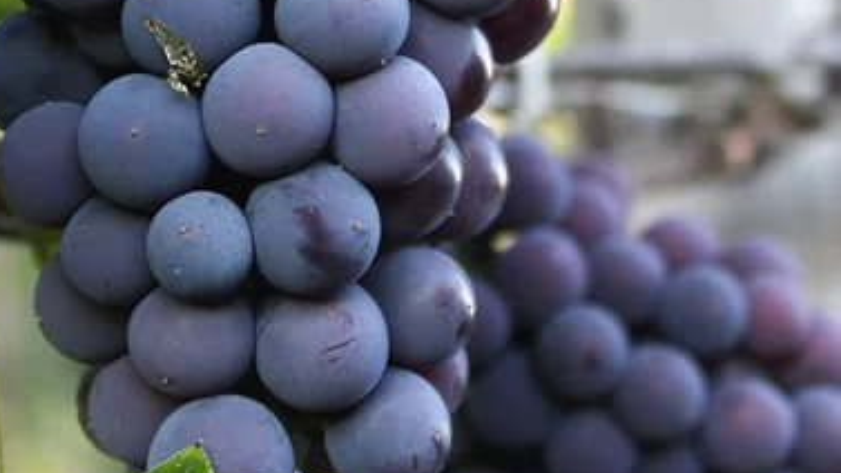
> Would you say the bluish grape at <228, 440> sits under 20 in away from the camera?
yep
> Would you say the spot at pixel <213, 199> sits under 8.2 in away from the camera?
nope
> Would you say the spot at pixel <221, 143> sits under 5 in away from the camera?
nope
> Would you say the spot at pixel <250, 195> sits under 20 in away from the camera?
yep
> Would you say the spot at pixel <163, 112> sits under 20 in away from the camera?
yep
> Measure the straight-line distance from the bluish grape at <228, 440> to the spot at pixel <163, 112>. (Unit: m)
Somewhere around 0.037 m.
